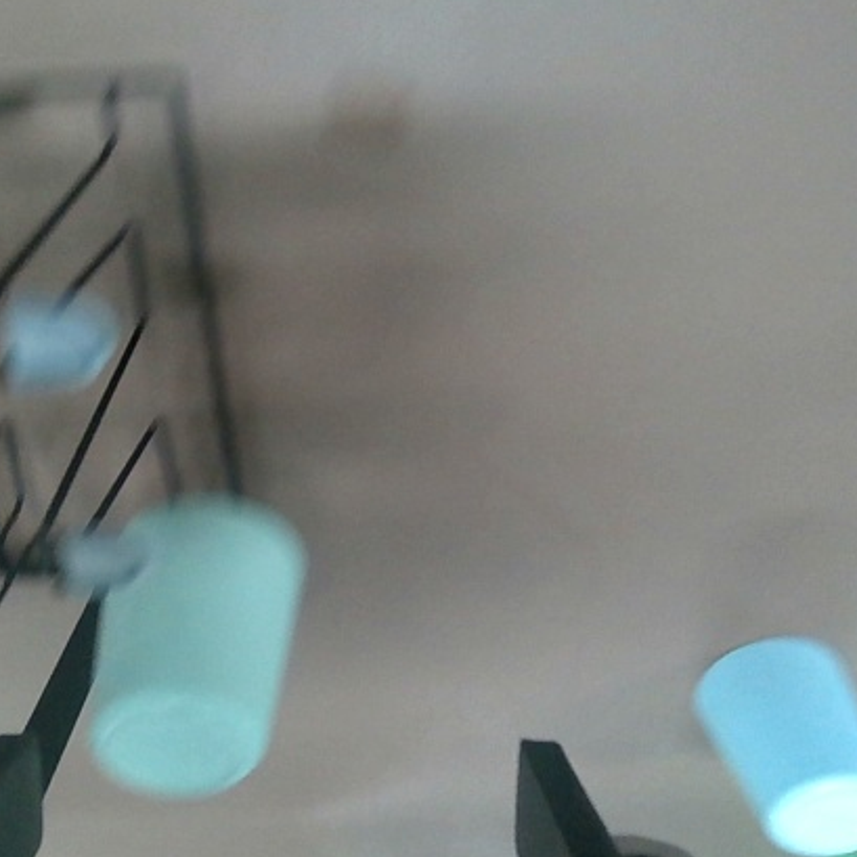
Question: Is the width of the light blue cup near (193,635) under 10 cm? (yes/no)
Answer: Yes

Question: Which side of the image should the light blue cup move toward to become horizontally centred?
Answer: Right

